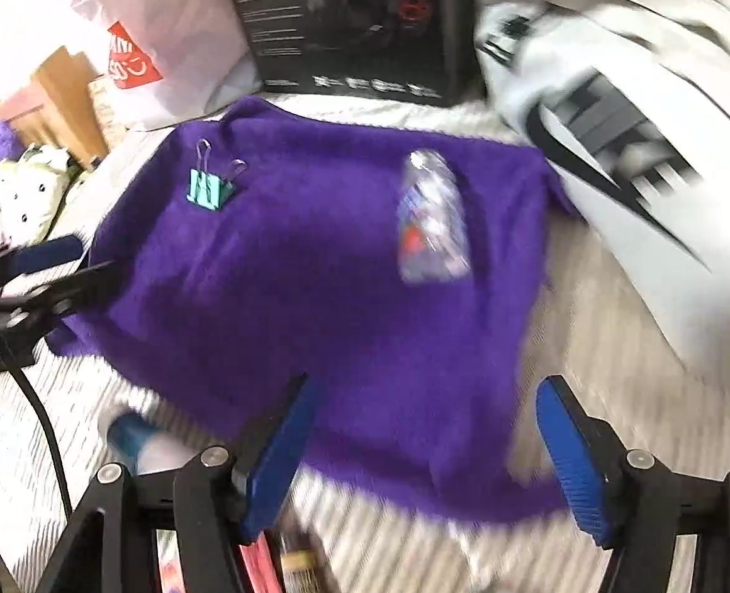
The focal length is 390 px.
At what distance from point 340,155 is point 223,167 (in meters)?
0.116

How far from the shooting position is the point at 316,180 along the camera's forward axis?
27.9 centimetres

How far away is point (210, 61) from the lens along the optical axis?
1.049 ft

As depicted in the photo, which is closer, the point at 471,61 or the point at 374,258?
the point at 374,258

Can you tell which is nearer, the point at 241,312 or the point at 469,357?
the point at 469,357

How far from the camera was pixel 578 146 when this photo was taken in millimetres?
174

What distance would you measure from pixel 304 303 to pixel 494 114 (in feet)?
0.718

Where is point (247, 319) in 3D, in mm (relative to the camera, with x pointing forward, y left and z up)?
(236, 75, -15)

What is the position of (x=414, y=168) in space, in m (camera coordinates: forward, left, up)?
(0.225, -0.029, 0.078)

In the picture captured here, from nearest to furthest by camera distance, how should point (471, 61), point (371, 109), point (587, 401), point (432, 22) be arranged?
point (587, 401)
point (432, 22)
point (471, 61)
point (371, 109)

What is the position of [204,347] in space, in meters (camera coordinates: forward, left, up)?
(0.234, 0.105, -0.033)

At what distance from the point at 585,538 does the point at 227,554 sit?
0.173 metres

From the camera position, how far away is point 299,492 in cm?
18.5

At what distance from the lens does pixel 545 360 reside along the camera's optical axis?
0.188 metres

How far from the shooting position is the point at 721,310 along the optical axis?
0.117m

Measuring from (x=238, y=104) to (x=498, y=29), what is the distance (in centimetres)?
21.7

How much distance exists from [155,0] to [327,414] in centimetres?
36.4

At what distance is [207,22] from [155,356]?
0.304 m

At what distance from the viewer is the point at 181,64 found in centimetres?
30.2

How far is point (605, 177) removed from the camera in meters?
0.164

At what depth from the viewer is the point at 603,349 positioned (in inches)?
7.16

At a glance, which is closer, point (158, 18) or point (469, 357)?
point (469, 357)

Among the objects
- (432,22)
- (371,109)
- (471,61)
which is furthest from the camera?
(371,109)
